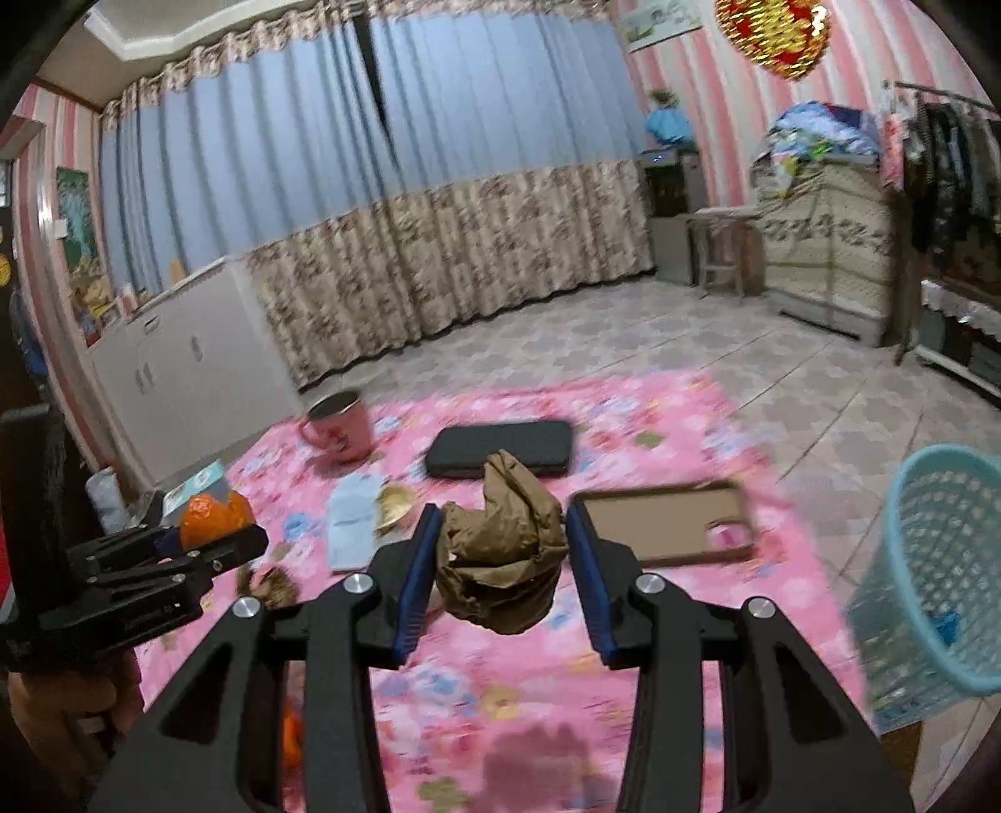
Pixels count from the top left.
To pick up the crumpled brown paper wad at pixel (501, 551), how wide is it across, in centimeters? 3.7 centimeters
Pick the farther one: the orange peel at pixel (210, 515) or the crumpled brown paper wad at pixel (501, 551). The orange peel
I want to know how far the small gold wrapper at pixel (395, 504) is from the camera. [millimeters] 340 millimeters
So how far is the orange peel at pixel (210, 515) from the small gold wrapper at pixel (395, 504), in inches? 7.7 inches
